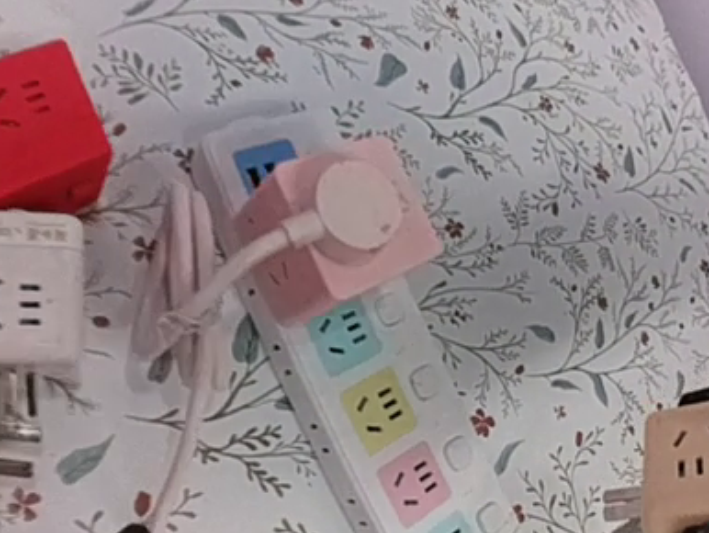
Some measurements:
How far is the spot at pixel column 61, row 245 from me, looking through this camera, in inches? ~8.7 in
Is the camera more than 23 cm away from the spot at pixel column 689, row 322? yes
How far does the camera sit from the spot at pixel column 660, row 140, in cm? ~55.8 cm
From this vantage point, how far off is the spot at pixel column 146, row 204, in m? ~0.302 m
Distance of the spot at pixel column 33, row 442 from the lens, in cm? ~24.3 cm
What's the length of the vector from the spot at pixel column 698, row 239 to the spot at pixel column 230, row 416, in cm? ~48.0 cm
